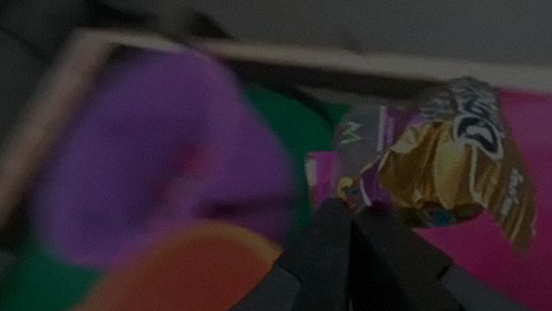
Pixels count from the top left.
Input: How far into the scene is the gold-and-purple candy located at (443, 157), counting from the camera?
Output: 10 centimetres.
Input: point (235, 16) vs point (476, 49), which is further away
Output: My answer is point (235, 16).
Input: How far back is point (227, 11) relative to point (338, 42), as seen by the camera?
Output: The gap is 45 centimetres.
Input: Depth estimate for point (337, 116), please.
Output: 47 centimetres.
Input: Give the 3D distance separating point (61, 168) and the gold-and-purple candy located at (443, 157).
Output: Just about 39 centimetres.
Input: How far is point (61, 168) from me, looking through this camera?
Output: It's roughly 43 centimetres from the lens.
